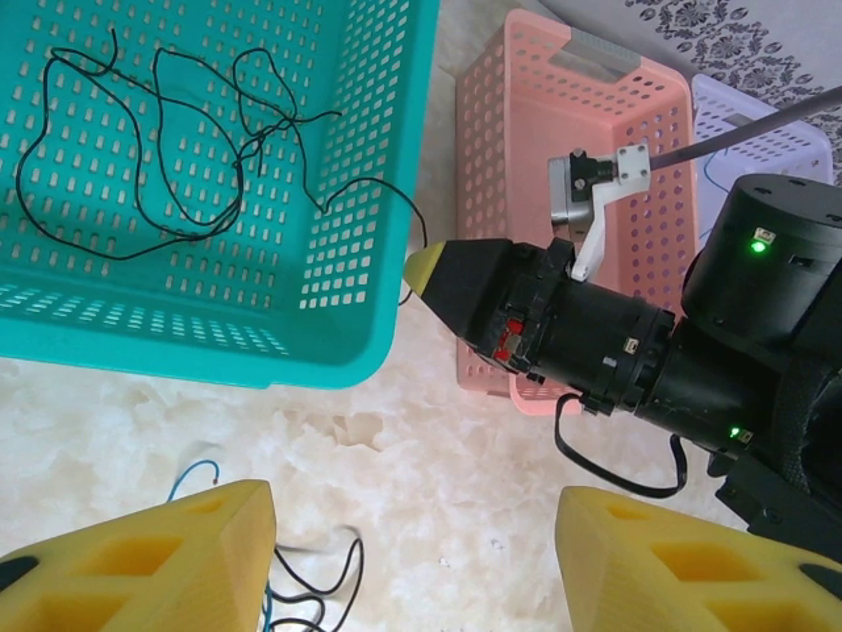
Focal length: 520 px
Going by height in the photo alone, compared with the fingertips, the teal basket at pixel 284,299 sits higher.
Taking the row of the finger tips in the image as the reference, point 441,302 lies above it.
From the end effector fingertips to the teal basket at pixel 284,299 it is 11.2 in.
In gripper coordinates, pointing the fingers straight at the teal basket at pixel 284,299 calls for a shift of 3.6 in left and 2.9 in down.
